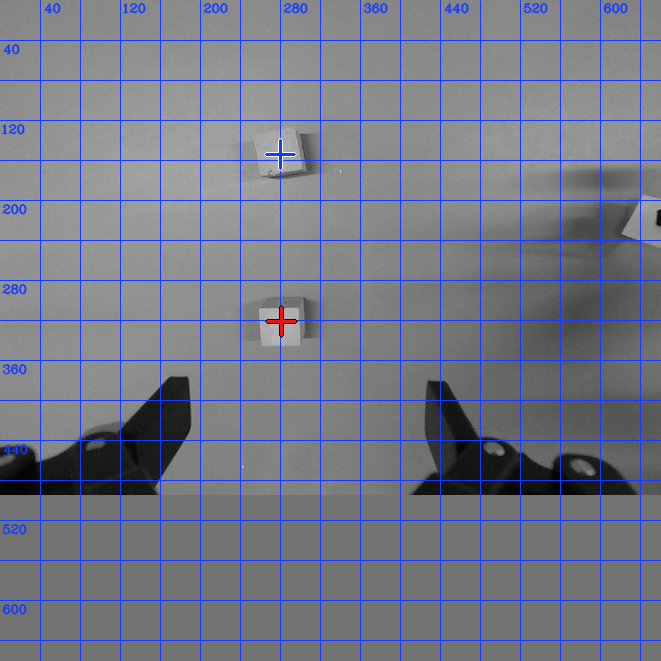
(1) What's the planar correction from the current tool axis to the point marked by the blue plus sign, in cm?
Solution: 6.5 cm to the left, 16.3 cm up.
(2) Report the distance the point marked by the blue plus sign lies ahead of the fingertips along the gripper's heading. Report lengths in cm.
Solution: 40.8 cm.
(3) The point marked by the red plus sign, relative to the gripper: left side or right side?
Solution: Left.
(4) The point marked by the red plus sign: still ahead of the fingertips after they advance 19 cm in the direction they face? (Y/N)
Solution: Y.
